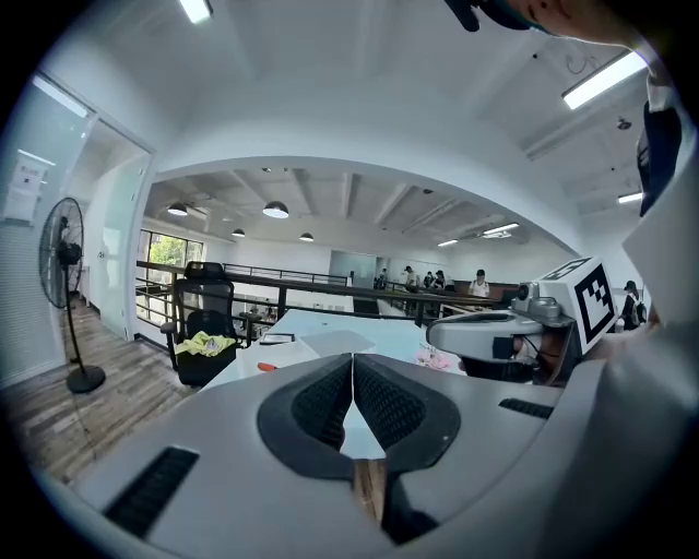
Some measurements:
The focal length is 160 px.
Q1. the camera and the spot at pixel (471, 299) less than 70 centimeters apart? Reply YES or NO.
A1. NO.

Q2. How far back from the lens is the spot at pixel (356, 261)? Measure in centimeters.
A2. In camera coordinates, the spot at pixel (356, 261) has a depth of 693.4 centimeters.

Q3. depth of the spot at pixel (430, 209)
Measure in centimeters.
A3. The depth of the spot at pixel (430, 209) is 486.7 centimeters.

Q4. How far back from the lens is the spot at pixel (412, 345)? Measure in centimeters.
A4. From the lens, the spot at pixel (412, 345) is about 85.5 centimeters away.

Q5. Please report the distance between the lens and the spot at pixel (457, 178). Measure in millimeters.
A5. From where the picture was taken, the spot at pixel (457, 178) is about 1440 millimeters away.

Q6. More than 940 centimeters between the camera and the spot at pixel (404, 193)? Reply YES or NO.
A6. NO.

